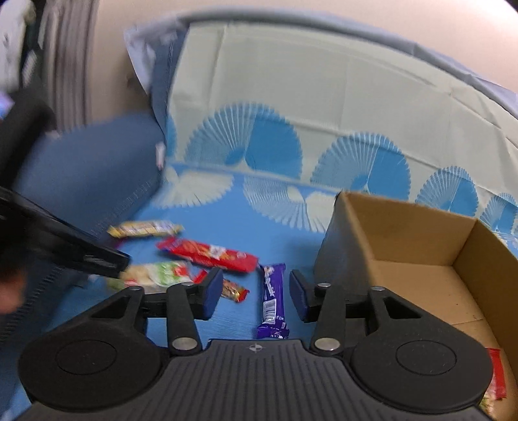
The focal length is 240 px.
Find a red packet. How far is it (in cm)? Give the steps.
Pixel: (206, 255)
Opposite edges: (156, 244), (257, 265)
Size in pixels = √((257 − 156)² + (265 − 244)²) = 103 px
Real size ≈ 15.1 cm
Depth = focal length × real size / size in pixels = 240 × 15.1 / 103 = 35.2 cm
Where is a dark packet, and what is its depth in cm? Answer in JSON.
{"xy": [272, 326], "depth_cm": 25.1}
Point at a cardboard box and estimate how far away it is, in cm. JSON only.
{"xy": [439, 259], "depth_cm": 32.7}
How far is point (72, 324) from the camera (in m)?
0.05
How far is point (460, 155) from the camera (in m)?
0.48
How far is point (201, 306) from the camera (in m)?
0.09
